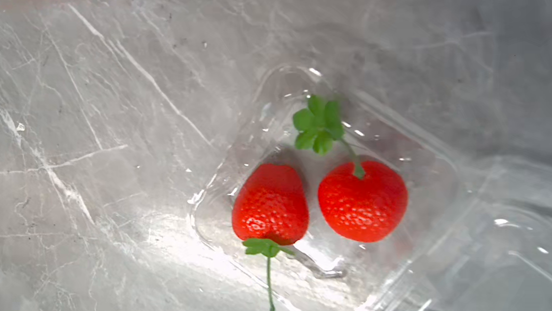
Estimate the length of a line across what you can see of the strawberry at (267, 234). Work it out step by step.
True size ≈ 3.2 cm
Edges: (232, 221), (291, 244)
Size in the image = √((291 − 232)² + (244 − 221)²) = 63 px
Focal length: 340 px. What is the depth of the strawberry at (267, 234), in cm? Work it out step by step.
Depth = focal length × true size / size in the image = 340 × 3.2 / 63 = 17.3 cm
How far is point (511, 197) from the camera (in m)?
0.161
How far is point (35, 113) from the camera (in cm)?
24.1
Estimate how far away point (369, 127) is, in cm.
17.5
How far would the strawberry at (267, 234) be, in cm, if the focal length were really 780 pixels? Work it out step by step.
Depth = focal length × true size / size in the image = 780 × 3.2 / 63 = 39.6 cm
